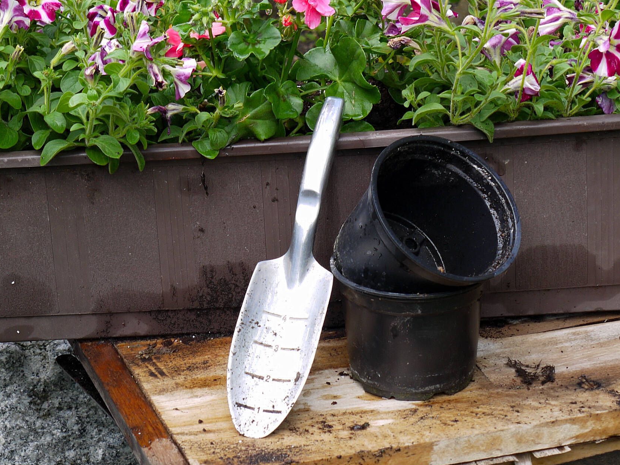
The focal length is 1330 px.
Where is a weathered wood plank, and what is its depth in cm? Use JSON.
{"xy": [138, 423], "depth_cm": 101.2}
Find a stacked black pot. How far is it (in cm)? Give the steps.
Position in the image: (421, 266)
Endpoints: (396, 396), (446, 140)
Apparent span = √((446 − 396)² + (396 − 140)²) = 261 px
Real span ≈ 19.8 cm
Depth = focal length × real span / apparent span = 1330 × 19.8 / 261 = 100.9 cm
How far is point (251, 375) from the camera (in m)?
1.014
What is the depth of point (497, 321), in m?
1.140
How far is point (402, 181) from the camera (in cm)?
107.2
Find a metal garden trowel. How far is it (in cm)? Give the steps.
Position in the image: (283, 306)
Endpoints: (251, 435), (336, 101)
Apparent span = √((336 − 251)² + (435 − 101)²) = 345 px
Real span ≈ 26.7 cm
Depth = focal length × real span / apparent span = 1330 × 26.7 / 345 = 102.9 cm
